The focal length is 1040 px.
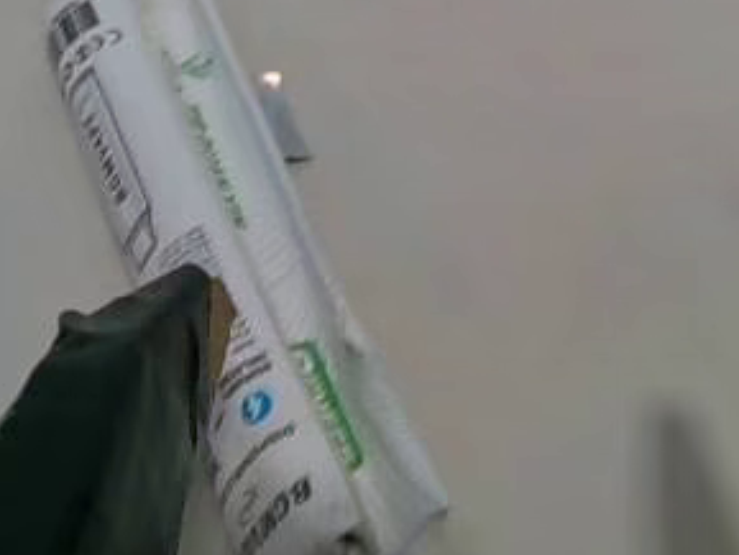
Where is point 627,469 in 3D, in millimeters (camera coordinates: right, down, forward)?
(35, 26, 140)

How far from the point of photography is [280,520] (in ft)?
0.412

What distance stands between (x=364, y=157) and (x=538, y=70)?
3.8 cm

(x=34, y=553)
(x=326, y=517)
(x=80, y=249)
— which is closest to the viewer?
(x=34, y=553)

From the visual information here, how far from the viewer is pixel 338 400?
13.7cm

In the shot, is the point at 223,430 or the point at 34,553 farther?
the point at 223,430

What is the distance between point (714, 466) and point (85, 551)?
9.5 centimetres

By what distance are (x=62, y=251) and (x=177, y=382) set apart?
67 millimetres

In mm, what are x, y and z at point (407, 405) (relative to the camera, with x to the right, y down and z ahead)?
(5, 17, 142)

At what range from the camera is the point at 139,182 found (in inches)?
5.88

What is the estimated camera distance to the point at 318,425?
5.24 inches

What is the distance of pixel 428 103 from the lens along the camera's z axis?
174 millimetres

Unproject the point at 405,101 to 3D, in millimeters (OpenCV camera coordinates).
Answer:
(6, -30, 174)

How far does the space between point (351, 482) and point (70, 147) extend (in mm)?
71

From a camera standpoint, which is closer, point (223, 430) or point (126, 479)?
point (126, 479)

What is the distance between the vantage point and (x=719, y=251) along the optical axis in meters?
0.159

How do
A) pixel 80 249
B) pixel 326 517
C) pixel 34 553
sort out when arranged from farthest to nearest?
pixel 80 249 → pixel 326 517 → pixel 34 553

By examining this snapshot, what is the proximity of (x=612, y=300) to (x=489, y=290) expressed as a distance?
0.018 meters

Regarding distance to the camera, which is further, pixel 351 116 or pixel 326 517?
pixel 351 116

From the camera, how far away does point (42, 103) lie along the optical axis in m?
0.167

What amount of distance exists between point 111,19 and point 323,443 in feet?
0.260

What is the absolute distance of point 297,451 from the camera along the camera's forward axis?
13.0 centimetres

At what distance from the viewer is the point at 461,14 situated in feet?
0.614
